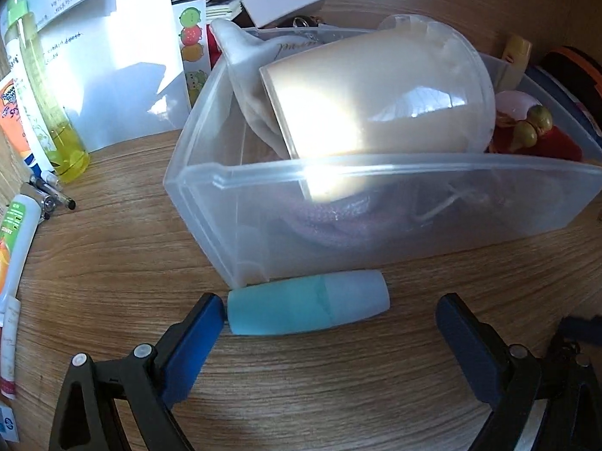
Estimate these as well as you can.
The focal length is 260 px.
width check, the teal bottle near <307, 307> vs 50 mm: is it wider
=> No
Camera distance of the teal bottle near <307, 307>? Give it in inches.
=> 4.2 in
